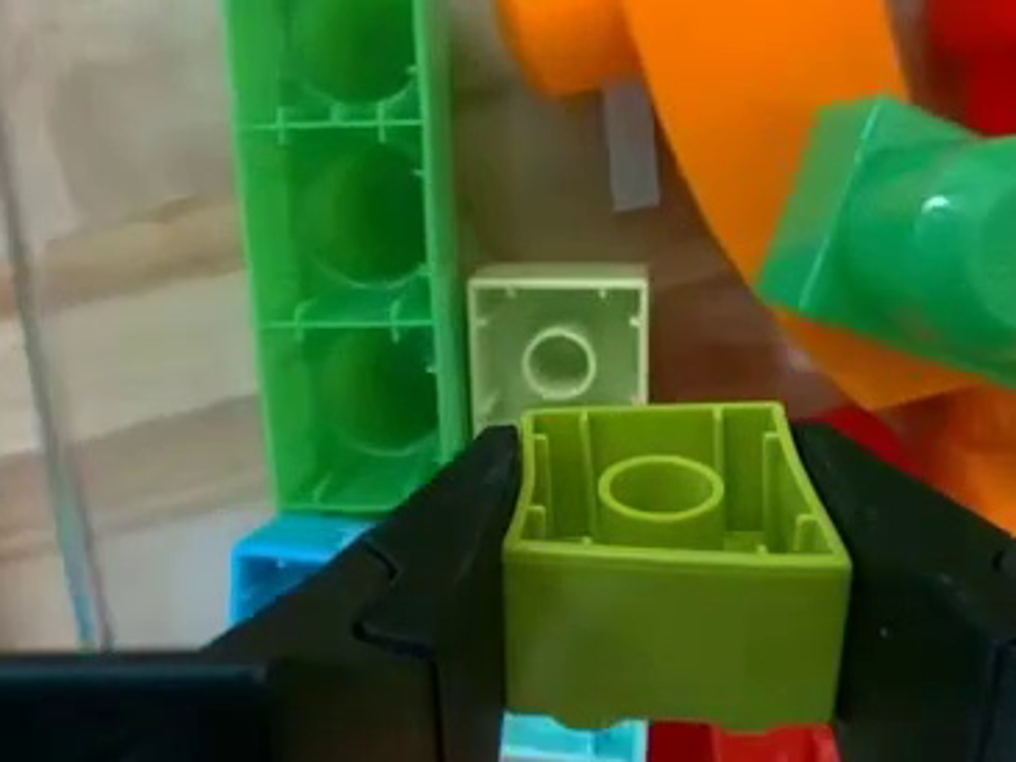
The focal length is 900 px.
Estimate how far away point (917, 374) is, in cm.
14.4
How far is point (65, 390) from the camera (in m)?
0.200
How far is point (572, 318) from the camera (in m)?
0.159
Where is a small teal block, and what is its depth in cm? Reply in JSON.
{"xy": [296, 543], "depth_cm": 13.8}
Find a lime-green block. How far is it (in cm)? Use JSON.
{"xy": [610, 588], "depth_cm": 8.1}
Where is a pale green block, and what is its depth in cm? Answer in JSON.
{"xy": [555, 312], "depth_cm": 15.9}
